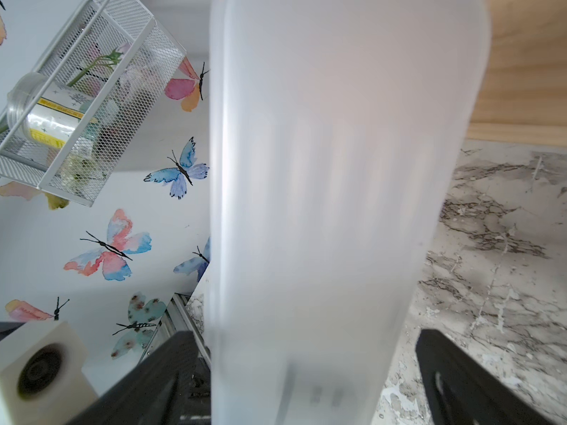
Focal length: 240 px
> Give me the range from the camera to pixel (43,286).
Approximately 491 millimeters.
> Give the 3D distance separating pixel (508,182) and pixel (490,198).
About 27 millimeters.
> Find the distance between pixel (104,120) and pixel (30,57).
approx 219 millimeters
